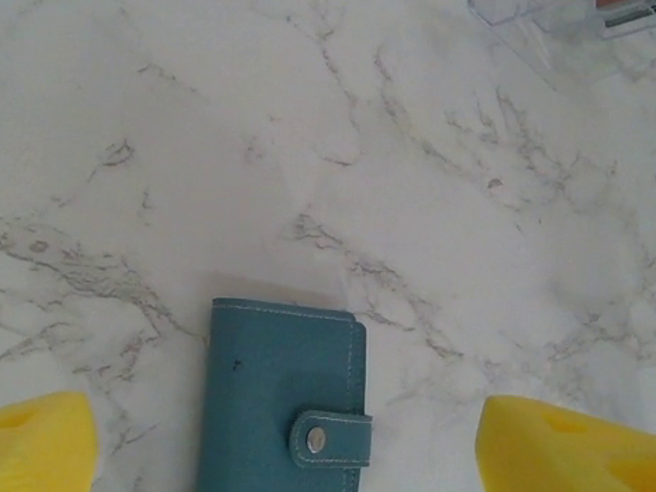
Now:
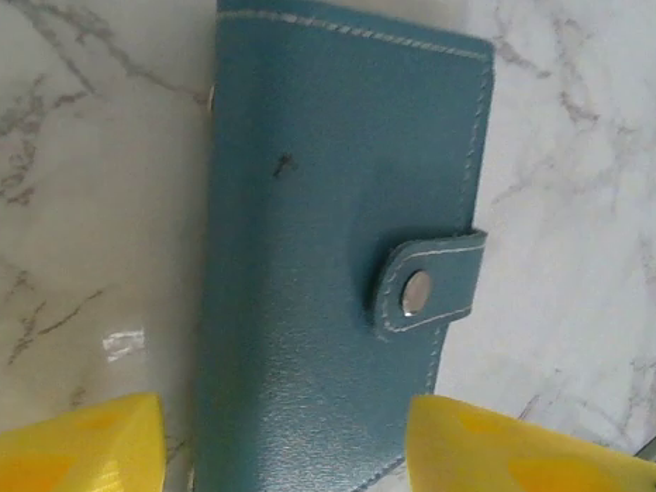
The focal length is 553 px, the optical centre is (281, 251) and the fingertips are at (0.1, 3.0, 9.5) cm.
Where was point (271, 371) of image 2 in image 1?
[232, 472]
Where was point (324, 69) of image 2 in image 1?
[257, 326]
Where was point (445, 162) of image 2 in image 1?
[331, 371]
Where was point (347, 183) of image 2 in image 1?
[271, 376]
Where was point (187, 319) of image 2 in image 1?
[195, 449]
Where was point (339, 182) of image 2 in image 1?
[267, 375]
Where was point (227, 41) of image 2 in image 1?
[214, 316]
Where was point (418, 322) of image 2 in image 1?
[322, 459]
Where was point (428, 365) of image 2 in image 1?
out of view
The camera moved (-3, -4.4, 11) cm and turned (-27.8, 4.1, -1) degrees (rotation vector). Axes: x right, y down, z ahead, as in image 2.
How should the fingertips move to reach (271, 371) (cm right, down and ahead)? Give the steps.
Match in image 1: (232, 472)
Lens distortion: small
Without the rotation = (232, 472) rotated by (27.8, -4.1, 1) degrees = (194, 192)
Disparity in y = 192 - 371 = -179 px
Pixels from centre = 192 - 251 = -59 px
Depth = (focal length * move down - pixels from centre * move ahead) / disparity = (553 * (-4.4) - (-59) * 11) / (-179) = (-2433.2 - (-649)) / (-179) = -1784.2 / (-179) = 10.0 cm
Right of the camera = (x - centre x) * depth / focal length = (271 - 281) * 10.0 / 553 = -0.2 cm
Down from the camera = (y - centre y) * depth / focal length = (371 - 251) * 10.0 / 553 = 2.2 cm
From the fingertips = (right, down, depth) - fingertips = (-0.2, 2.2, 10.0) - (0.1, 3.0, 9.5) = (-0.3, -0.8, 0.5) cm
Between the fingers? maybe
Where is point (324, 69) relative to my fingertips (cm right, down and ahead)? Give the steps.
Match in image 1: (257, 326)
Lens distortion: small
Without the rotation = (257, 326) rotated by (27.8, -4.1, 1) degrees = (215, 48)
Disparity in x = 215 - 324 = -109 px
Pixels from centre = 215 - 281 = -66 px
Depth = (focal length * move right - pixels from centre * move ahead) / disparity = (553 * (-3) - (-66) * 11) / (-109) = (-1659 - (-726)) / (-109) = -933 / (-109) = 8.6 cm
Right of the camera = (x - centre x) * depth / focal length = (324 - 281) * 8.6 / 553 = 0.7 cm
Down from the camera = (y - centre y) * depth / focal length = (69 - 251) * 8.6 / 553 = -2.8 cm
From the fingertips = (right, down, depth) - fingertips = (0.7, -2.8, 8.6) - (0.1, 3.0, 9.5) = (0.6, -5.8, -0.9) cm
Between the fingers? no
